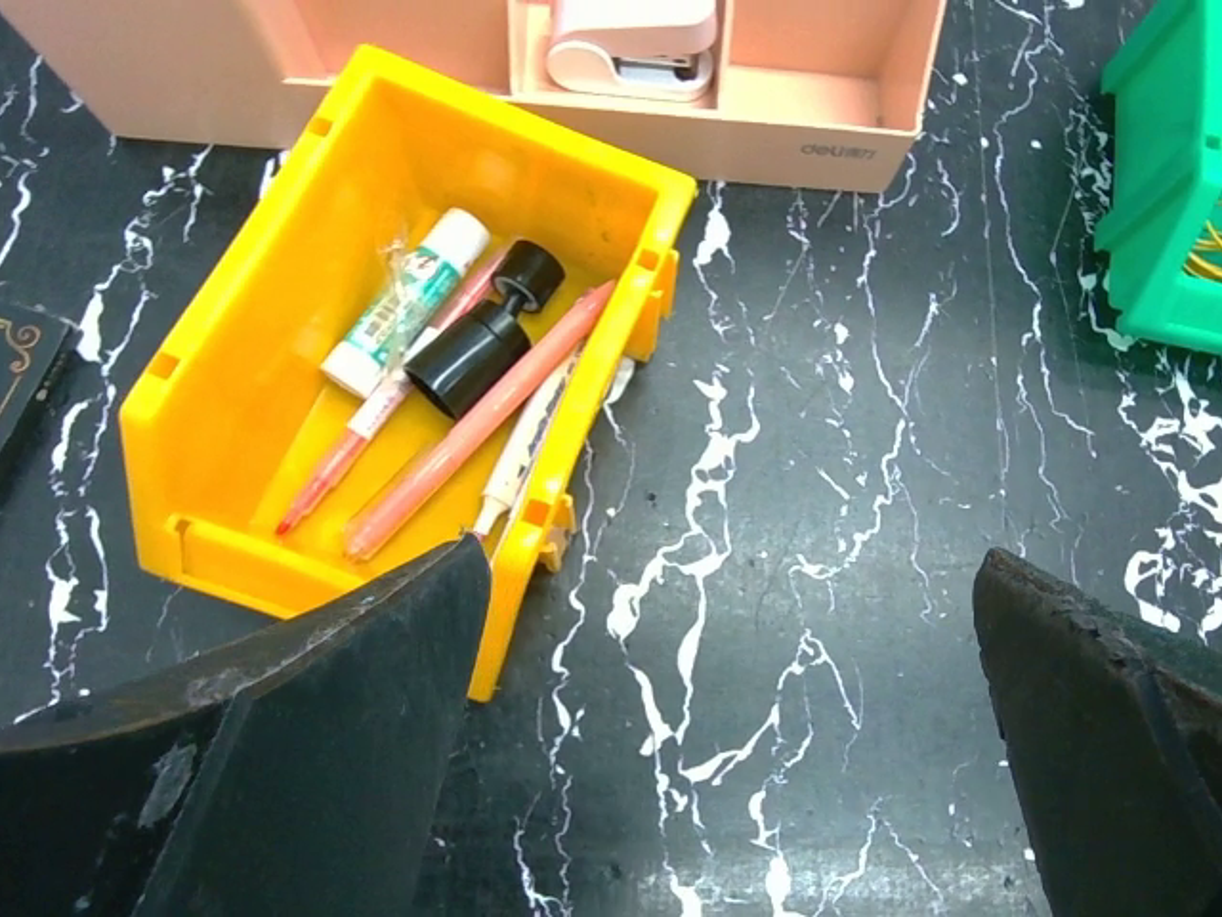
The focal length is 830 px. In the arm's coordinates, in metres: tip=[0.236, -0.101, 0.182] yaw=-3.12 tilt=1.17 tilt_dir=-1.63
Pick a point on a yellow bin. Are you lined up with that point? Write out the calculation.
Yellow bin: pixel (417, 148)
Spot straight below the gripper: (654, 641)
Gap right in the picture ≈ -0.091 m
Gap up in the picture ≈ 0.163 m
Picture right, in the arm's axes = (cos(yaw), sin(yaw)) = (cos(-3.12), sin(-3.12)) = (-1.000, -0.022)
Picture up, in the arm's axes = (-sin(yaw), cos(yaw)) = (0.022, -1.000)
Move = gap right × picture right + gap up × picture up = -0.091 × (-1.000, -0.022) + 0.163 × (0.022, -1.000) = (0.095, -0.161) m
New position = tip + move = (0.236, -0.101) + (0.095, -0.161) = (0.331, -0.262) m
Distance to move = √(0.095² + (-0.161)²) = 0.187 m
Lined up (within 0.02 m)? 0.187 ≥ 0.02, so no
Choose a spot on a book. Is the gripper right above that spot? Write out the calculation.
Book: pixel (0, 339)
Spot straight below the gripper: (654, 641)
Gap right in the picture ≈ -0.237 m
Gap up in the picture ≈ 0.102 m
Picture right, in the arm's axes = (cos(yaw), sin(yaw)) = (cos(-3.12), sin(-3.12)) = (-1.000, -0.022)
Picture up, in the arm's axes = (-sin(yaw), cos(yaw)) = (0.022, -1.000)
Move = gap right × picture right + gap up × picture up = -0.237 × (-1.000, -0.022) + 0.102 × (0.022, -1.000) = (0.239, -0.097) m
New position = tip + move = (0.236, -0.101) + (0.239, -0.097) = (0.475, -0.198) m
Distance to move = √(0.239² + (-0.097)²) = 0.258 m
Lined up (within 0.02 m)? 0.258 ≥ 0.02, so no
